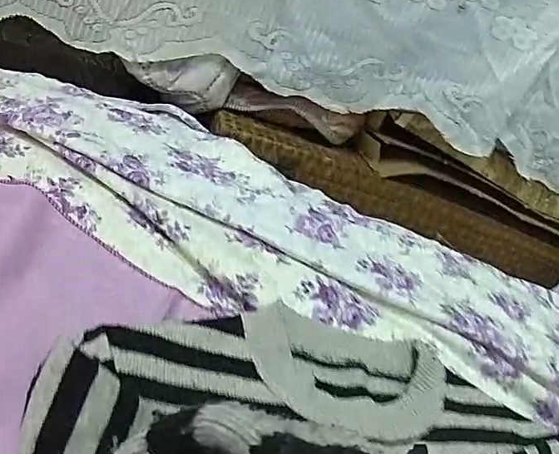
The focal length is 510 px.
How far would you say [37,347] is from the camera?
253 mm

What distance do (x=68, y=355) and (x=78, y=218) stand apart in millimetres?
150

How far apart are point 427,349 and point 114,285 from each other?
23.9cm

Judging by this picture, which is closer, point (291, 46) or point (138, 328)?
point (138, 328)

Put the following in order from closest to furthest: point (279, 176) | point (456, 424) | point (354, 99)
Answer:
1. point (456, 424)
2. point (279, 176)
3. point (354, 99)

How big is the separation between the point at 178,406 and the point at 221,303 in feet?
0.318

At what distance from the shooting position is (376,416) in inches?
12.60

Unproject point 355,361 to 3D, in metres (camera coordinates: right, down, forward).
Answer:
(0.054, 0.096, 0.353)

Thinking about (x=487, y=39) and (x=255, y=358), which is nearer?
(x=255, y=358)

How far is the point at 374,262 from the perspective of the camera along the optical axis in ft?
1.414

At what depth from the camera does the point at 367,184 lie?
616 mm

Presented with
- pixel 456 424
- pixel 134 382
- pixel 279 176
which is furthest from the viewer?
pixel 279 176

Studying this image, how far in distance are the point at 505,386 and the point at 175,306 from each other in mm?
291

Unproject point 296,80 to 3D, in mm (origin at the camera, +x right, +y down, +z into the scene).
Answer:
(14, -160, 542)

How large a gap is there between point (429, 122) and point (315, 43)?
0.176 m

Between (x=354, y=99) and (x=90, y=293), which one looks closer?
(x=90, y=293)

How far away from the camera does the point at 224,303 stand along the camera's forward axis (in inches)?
13.63

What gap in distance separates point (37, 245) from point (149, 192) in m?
0.107

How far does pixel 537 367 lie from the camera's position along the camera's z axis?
412 millimetres

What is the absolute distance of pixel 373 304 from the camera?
1.336ft

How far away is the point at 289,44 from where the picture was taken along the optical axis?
52.1 centimetres

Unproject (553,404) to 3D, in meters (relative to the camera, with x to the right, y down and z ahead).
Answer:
(0.249, 0.157, 0.397)

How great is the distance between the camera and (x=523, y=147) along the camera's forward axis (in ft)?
1.984
